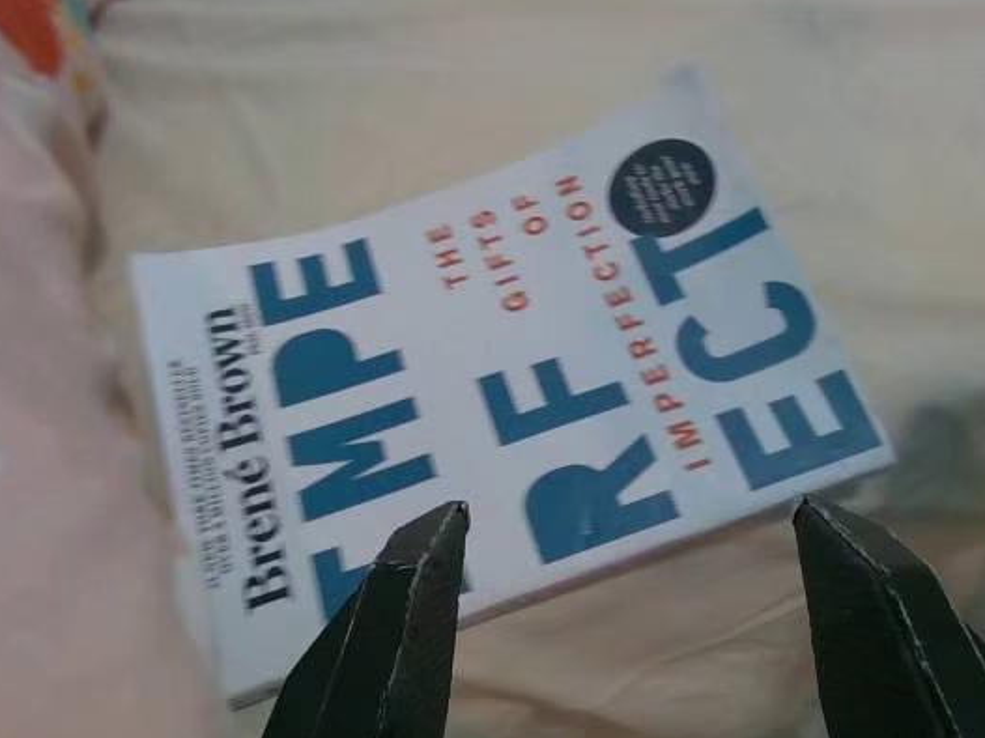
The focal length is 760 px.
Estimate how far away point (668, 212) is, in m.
0.24
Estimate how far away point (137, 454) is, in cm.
20.3
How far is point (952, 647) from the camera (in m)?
0.08
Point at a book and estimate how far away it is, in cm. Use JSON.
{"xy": [576, 340], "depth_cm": 23.0}
